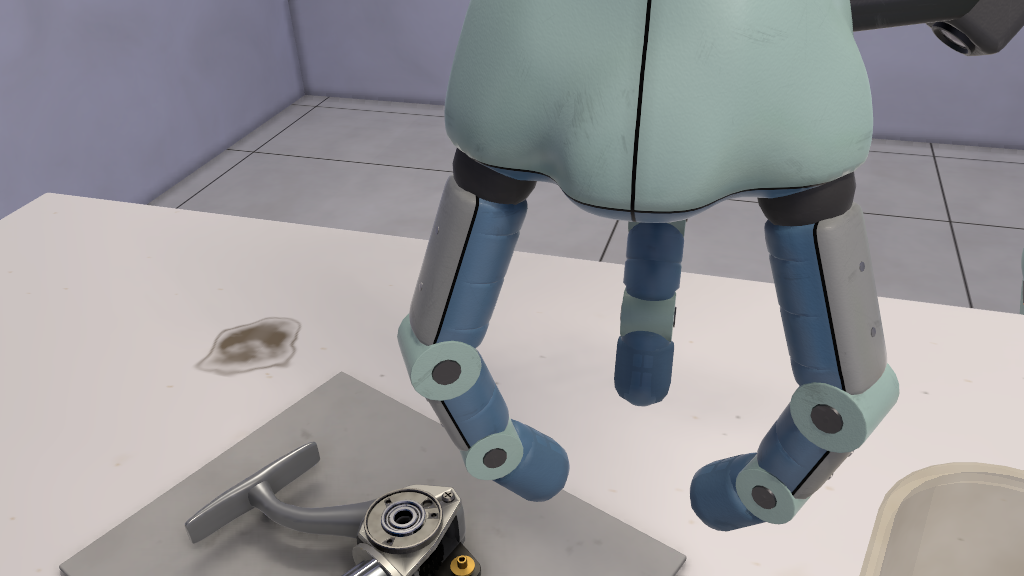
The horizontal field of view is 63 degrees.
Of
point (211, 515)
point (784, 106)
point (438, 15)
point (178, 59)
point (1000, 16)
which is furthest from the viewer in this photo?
point (438, 15)

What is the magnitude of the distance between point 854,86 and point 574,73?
5.2cm

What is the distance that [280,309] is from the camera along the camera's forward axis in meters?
0.512

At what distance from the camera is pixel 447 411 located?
207mm

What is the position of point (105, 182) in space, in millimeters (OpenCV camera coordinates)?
(-1067, -277, 2181)

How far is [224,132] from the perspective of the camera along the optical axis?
2.626 metres

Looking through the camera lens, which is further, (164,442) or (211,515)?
(164,442)

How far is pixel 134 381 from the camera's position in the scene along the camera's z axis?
45.8 cm

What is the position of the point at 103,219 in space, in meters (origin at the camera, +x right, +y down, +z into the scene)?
(-0.306, -0.051, 0.623)

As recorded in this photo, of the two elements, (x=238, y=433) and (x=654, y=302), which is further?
(x=238, y=433)

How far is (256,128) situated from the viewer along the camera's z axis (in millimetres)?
2786

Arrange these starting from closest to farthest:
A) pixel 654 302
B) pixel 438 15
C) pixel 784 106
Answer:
pixel 784 106 → pixel 654 302 → pixel 438 15

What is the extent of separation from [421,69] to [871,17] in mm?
2775

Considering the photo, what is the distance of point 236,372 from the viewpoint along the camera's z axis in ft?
1.508

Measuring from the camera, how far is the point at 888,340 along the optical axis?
0.461m

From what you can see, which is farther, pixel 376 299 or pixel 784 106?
pixel 376 299

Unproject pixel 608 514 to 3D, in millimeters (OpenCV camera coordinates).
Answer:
(42, 98, 361)

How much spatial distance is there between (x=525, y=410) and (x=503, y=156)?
0.895 ft

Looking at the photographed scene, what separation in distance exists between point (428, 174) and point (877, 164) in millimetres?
1283

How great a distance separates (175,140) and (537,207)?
1084mm

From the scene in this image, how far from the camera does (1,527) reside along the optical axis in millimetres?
373

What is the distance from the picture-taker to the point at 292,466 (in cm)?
36.9

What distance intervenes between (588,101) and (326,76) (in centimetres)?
299.7
